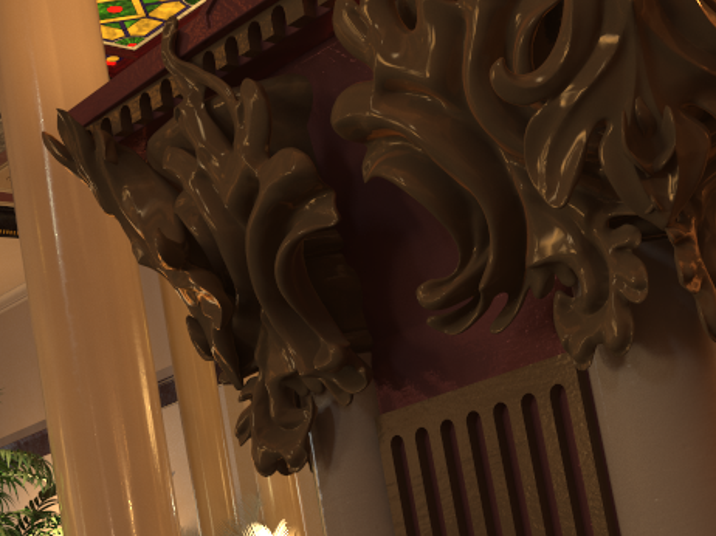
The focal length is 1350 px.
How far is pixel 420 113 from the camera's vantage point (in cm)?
69

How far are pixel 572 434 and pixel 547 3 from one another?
0.73 ft

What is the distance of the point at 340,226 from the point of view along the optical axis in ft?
2.66

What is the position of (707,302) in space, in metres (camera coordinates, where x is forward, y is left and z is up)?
(0.63, -0.17, -0.02)

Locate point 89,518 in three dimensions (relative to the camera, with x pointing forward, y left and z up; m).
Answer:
(4.18, 0.80, -0.77)

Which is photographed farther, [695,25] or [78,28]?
[78,28]

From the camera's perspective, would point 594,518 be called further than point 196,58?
No

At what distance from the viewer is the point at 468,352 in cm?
77

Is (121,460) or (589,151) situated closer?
(589,151)

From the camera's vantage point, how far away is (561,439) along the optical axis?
2.33ft

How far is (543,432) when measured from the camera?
71 cm

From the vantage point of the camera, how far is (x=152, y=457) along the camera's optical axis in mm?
4277

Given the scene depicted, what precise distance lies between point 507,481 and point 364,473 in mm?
106

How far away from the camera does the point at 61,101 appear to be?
450 centimetres

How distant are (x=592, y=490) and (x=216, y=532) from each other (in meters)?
11.0

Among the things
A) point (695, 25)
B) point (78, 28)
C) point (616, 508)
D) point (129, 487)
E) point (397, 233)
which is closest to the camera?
point (695, 25)

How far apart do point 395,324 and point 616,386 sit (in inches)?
7.0

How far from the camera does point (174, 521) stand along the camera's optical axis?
14.1ft

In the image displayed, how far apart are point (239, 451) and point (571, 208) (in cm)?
1521

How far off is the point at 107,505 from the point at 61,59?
4.72ft

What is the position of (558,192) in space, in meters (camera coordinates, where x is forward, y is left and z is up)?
(0.64, -0.10, 0.04)

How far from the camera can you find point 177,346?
11830 mm

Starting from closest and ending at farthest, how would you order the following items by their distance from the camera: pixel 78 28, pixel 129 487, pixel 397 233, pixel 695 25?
pixel 695 25 < pixel 397 233 < pixel 129 487 < pixel 78 28
